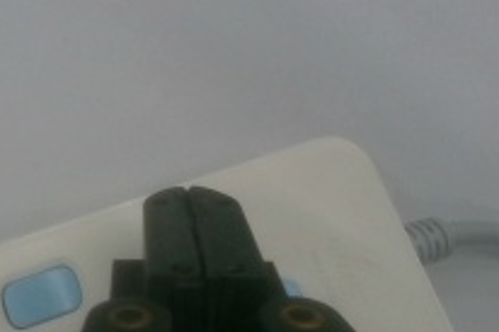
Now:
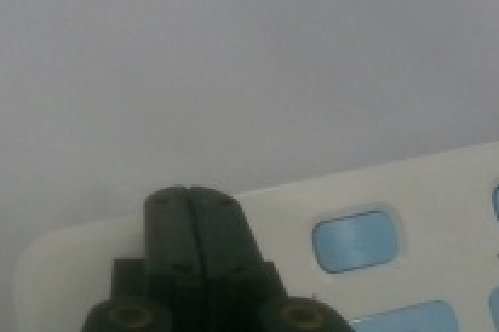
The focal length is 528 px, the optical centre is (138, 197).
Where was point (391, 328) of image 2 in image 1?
out of view
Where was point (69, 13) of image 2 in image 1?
out of view
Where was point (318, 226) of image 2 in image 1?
[6, 287]
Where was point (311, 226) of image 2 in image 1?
out of view
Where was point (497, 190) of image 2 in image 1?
hidden
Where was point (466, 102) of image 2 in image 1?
[190, 153]
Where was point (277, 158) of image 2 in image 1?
[19, 227]
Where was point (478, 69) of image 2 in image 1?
[198, 122]
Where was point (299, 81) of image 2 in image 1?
[35, 154]
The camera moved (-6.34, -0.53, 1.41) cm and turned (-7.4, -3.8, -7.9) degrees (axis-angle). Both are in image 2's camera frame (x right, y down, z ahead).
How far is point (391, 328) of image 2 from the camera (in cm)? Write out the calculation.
In image 1: out of view, so can't triangulate
Estimated depth ~ 11.1 cm
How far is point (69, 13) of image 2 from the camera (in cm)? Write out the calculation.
In image 1: out of view, so can't triangulate
Estimated depth ~ 14.8 cm
